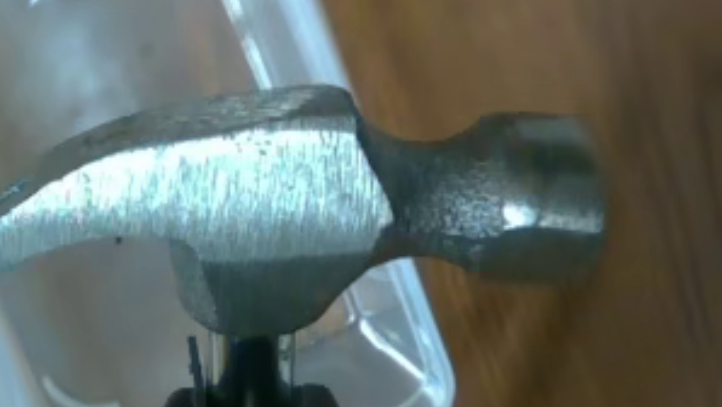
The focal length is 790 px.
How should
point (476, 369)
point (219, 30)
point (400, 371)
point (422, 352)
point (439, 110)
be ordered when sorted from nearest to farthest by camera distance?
1. point (422, 352)
2. point (400, 371)
3. point (219, 30)
4. point (439, 110)
5. point (476, 369)

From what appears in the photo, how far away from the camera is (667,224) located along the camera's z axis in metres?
0.440

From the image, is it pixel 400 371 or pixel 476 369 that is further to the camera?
pixel 476 369

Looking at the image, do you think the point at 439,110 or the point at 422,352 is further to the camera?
the point at 439,110

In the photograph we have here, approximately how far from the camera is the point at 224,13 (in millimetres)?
361

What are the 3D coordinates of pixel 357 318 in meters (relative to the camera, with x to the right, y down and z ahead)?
(-0.003, 0.057, 0.398)

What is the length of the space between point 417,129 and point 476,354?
4.76 inches

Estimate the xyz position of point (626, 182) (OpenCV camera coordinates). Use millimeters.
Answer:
(134, -11, 430)

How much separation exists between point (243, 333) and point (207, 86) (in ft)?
0.978

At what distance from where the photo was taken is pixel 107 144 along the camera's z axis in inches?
2.93

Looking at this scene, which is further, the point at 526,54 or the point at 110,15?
the point at 526,54

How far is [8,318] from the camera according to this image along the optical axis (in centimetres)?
35.5

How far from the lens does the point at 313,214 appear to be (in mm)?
75

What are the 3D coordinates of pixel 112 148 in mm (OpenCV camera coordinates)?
(-24, -5, 73)

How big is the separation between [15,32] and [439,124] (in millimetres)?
208

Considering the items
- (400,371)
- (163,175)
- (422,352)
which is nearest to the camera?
(163,175)

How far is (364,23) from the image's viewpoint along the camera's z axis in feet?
1.249

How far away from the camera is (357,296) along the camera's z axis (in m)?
0.397

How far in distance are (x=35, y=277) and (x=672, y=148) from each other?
1.078 feet

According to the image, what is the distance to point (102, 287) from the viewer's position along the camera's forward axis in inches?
14.37

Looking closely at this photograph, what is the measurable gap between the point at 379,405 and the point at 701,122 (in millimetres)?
238

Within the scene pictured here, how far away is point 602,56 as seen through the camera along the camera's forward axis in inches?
16.40

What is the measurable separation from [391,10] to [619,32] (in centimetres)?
12.0
